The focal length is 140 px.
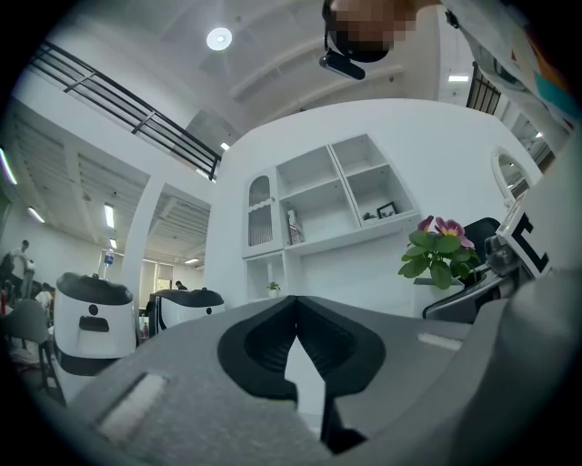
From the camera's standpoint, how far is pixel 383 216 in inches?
28.47

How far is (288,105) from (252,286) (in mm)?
4809

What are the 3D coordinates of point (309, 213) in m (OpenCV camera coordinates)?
(0.120, -0.130, 0.992)

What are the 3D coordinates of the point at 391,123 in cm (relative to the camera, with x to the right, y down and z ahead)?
(89.7, -98.6, 89.9)

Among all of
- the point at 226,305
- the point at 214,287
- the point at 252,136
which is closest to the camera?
the point at 226,305

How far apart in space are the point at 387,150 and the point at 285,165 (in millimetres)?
820

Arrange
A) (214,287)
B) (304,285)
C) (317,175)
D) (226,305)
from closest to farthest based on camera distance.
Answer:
1. (304,285)
2. (317,175)
3. (226,305)
4. (214,287)

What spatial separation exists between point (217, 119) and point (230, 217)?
3070 mm

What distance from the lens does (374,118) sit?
1.000 metres

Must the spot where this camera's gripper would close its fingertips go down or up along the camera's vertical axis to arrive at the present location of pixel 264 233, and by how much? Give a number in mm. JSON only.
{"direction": "up", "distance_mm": 40}

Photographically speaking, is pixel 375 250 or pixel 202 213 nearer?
pixel 375 250

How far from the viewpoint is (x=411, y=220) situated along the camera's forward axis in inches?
21.33

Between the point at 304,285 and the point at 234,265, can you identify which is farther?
the point at 234,265

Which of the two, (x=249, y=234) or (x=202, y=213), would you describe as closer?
(x=249, y=234)

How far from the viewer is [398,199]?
63.1 centimetres

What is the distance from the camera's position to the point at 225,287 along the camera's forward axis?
1264 millimetres

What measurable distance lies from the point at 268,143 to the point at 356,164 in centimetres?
128.3

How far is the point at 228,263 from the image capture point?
132.6 centimetres

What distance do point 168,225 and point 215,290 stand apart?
2.477 metres

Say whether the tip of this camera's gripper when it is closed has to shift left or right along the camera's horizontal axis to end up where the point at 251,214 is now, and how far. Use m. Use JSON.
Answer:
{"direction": "left", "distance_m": 0.285}

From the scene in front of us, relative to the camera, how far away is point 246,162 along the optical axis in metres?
1.765

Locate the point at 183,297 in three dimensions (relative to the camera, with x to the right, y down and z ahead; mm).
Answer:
(-790, 475, 774)

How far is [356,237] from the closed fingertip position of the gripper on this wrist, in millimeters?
650

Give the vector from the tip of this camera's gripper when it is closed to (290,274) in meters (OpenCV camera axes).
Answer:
(-0.022, 0.172, 0.584)

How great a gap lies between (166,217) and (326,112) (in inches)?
133.06

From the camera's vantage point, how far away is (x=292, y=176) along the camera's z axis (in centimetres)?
104.9

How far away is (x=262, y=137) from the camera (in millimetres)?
1810
